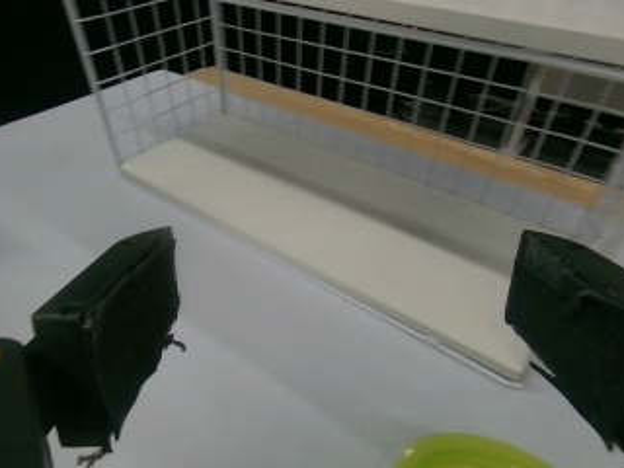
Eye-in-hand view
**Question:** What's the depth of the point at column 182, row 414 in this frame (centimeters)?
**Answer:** 24.4

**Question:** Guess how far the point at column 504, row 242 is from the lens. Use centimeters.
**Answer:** 34.6

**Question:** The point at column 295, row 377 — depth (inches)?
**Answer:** 10.4

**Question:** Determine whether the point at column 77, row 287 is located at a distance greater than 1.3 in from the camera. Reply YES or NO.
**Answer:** YES

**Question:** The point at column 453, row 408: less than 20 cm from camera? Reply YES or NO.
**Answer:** NO

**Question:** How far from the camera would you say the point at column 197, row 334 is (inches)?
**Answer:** 11.3

